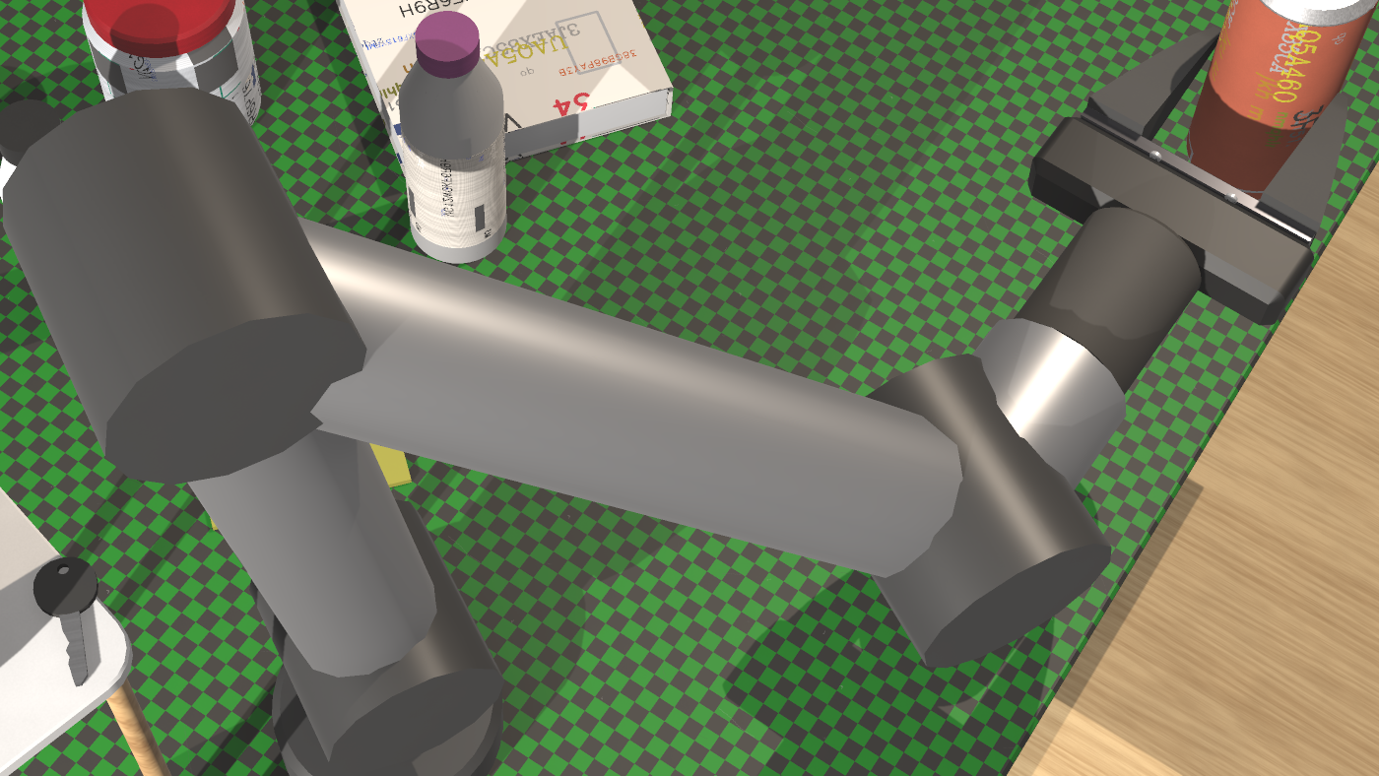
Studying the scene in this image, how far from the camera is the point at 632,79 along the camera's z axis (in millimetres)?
1162

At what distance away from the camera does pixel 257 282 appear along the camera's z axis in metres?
0.591

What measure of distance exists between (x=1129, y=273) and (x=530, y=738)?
373 mm

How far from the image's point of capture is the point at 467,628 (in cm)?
88.8

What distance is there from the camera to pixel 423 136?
1.036 metres

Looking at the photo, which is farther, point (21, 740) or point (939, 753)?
point (939, 753)

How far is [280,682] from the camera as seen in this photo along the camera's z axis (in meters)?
0.974

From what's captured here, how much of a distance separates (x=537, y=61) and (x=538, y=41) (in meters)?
0.013

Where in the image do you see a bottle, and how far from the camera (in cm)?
(453,143), 103.5 cm

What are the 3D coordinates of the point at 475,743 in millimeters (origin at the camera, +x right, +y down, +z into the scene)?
(-96, 160, 964)

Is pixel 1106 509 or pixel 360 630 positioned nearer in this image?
pixel 360 630

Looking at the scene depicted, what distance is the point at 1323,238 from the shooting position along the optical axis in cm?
117.0

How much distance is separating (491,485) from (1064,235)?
0.342 meters

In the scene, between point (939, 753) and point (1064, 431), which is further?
point (939, 753)

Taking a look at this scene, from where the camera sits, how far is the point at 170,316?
0.581 metres

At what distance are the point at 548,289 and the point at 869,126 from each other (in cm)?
20.8

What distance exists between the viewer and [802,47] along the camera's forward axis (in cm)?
121.3

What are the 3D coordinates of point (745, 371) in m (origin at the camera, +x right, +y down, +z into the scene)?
(0.019, -0.005, 0.716)
